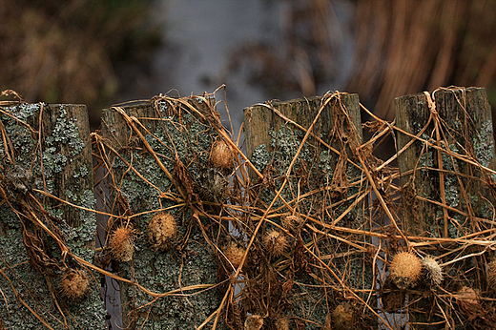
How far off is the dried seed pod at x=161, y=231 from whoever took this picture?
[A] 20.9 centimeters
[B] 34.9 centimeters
[B] 34.9 centimeters

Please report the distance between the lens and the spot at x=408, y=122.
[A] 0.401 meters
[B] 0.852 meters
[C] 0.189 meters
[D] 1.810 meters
[A] 0.401 meters

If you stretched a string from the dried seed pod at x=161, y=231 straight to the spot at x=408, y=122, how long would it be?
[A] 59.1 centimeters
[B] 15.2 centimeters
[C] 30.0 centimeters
[C] 30.0 centimeters

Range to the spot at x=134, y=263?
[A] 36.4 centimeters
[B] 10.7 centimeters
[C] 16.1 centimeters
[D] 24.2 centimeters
[A] 36.4 centimeters

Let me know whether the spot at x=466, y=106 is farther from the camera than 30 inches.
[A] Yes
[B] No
[B] No

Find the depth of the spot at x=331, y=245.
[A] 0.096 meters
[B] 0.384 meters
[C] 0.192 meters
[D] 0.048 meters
[B] 0.384 meters

